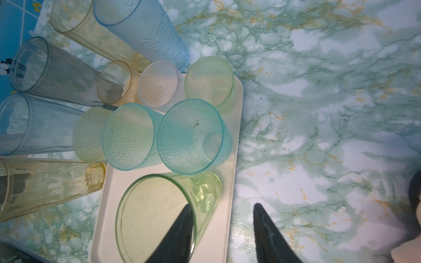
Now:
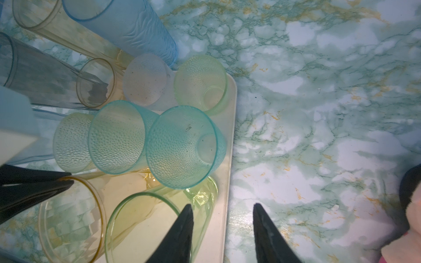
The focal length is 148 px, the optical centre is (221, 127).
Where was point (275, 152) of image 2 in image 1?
[280, 152]
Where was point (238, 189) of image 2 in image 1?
[243, 188]
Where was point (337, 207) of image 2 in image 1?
[343, 209]
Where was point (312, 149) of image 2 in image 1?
[317, 149]
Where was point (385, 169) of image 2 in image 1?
[393, 170]
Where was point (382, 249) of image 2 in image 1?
[392, 251]
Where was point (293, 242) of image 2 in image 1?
[298, 244]
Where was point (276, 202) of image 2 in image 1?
[280, 202]
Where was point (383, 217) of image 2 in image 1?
[393, 221]
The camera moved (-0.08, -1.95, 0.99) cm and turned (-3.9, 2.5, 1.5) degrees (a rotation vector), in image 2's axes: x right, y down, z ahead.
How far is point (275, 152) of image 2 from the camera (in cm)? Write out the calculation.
In image 1: (280, 152)
Lens distortion: small
Without the rotation = (280, 152) rotated by (3.9, -2.5, -1.5) degrees = (273, 140)
Disparity in y = 140 − 152 = -12 px
Pixels from centre = 140 − 127 = 13 px
Depth = (focal length × move down − pixels from centre × move ahead) ÷ disparity = (148 × (-1.95) − 13 × 0.99) ÷ (-12) = (-288.6 − 12.87) ÷ (-12) = -301.47 ÷ (-12) = 25.1 cm
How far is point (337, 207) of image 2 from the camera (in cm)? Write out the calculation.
In image 1: (343, 209)
Lens distortion: small, but non-square pixels can throw off triangulation
Estimated depth ≈ 21.9 cm
